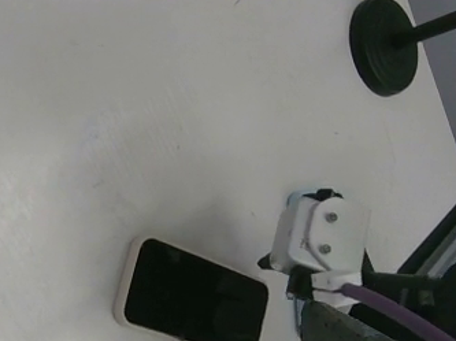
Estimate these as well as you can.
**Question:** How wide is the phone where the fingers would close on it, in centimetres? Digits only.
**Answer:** 6.8

